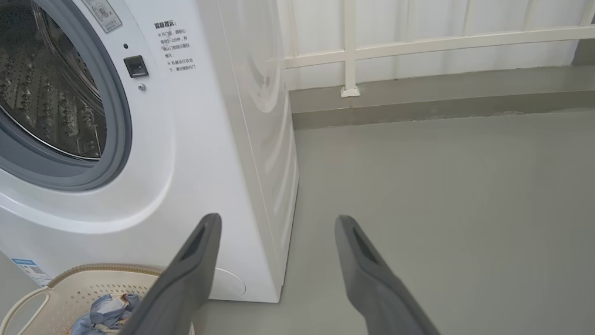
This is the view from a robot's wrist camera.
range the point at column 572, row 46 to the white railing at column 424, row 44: 52.6 centimetres
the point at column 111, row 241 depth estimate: 45.3 centimetres
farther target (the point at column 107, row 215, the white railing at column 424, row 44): the white railing at column 424, row 44
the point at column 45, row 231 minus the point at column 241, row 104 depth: 10.7 centimetres
